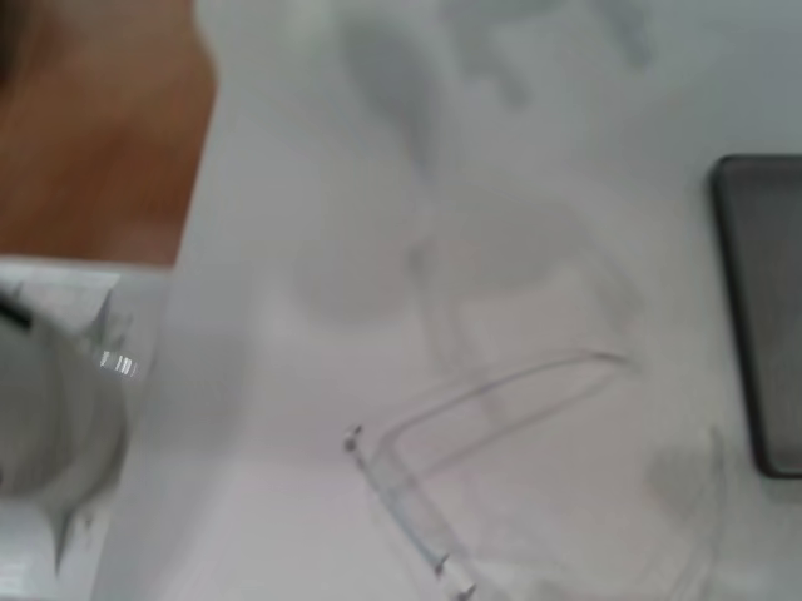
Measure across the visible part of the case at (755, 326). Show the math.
True size: about 15.8 cm
Opposite edges: (755, 154), (755, 461)
Size in pixels = 461 - 154 = 307 px
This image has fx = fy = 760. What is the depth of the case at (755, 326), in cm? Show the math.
Depth = focal length * true size / size in pixels = 760 * 15.8 / 307 = 39.1 cm
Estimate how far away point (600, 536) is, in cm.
35.6
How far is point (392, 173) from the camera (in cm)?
40.3
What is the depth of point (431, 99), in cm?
41.5
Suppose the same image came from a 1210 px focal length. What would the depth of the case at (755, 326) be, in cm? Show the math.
Depth = focal length * true size / size in pixels = 1210 * 15.8 / 307 = 62.3 cm
